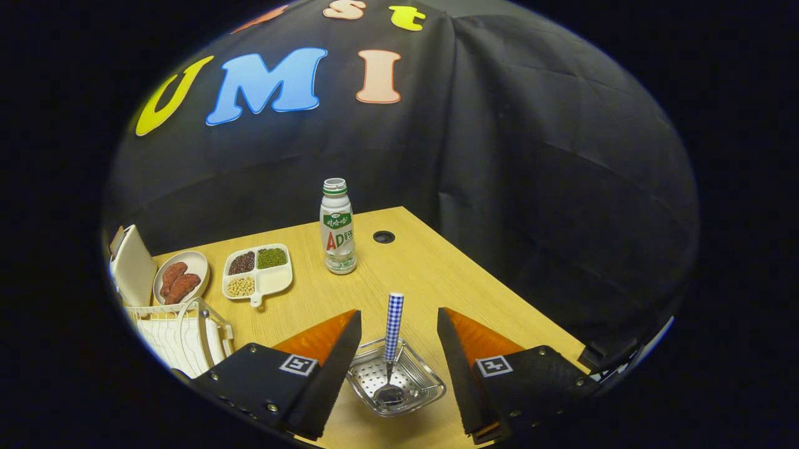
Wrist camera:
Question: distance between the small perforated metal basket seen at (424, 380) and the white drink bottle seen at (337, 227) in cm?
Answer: 28.2

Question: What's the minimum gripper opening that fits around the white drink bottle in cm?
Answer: 5.4

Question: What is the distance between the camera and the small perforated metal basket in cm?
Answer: 18.5

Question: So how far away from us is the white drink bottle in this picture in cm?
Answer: 31.0

